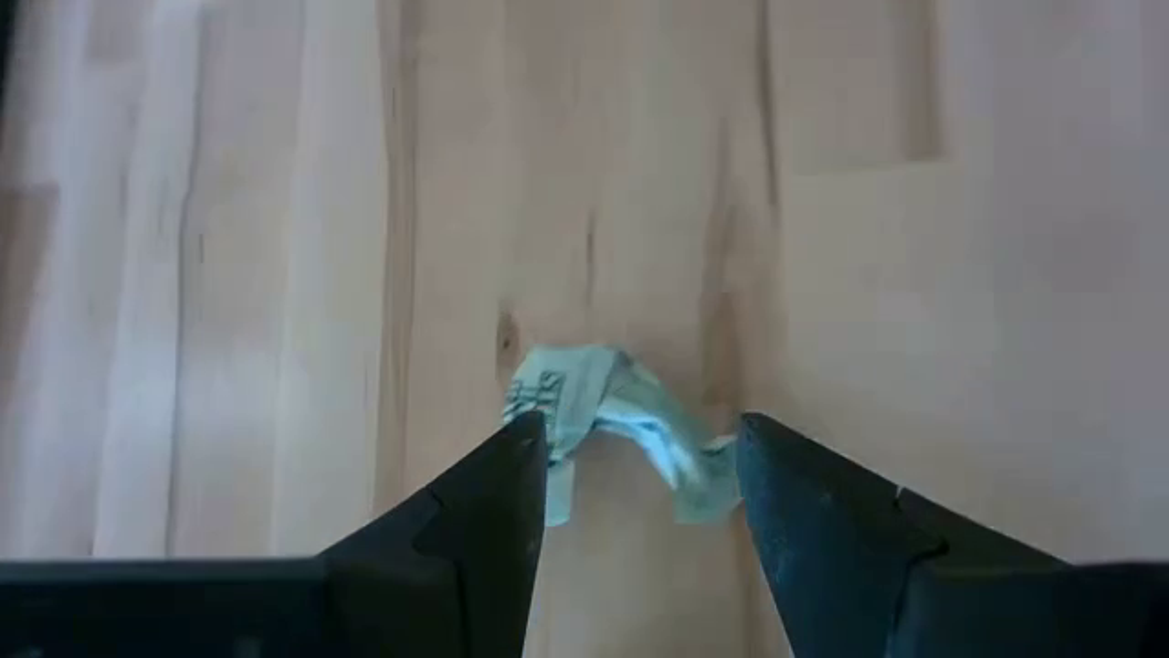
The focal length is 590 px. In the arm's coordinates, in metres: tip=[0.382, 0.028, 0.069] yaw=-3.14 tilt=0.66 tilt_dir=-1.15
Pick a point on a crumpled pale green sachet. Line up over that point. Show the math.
Crumpled pale green sachet: pixel (612, 424)
Going straight down, the gripper lands at: (683, 449)
Offset right in the picture ≈ -0.020 m
Offset up in the picture ≈ 0.007 m
Picture right, in the arm's axes = (cos(yaw), sin(yaw)) = (cos(-3.14), sin(-3.14)) = (-1.000, -0.002)
Picture up, in the arm's axes = (-sin(yaw), cos(yaw)) = (0.002, -1.000)
Move = offset right × picture right + offset up × picture up = -0.020 × (-1.000, -0.002) + 0.007 × (0.002, -1.000) = (0.020, -0.007) m
Target = tip + move = (0.382, 0.028) + (0.020, -0.007) = (0.402, 0.021) m
Length of the move = √(0.020² + (-0.007)²) = 0.021 m
Already lined up (within 0.02 m)? 0.021 ≥ 0.02, so no
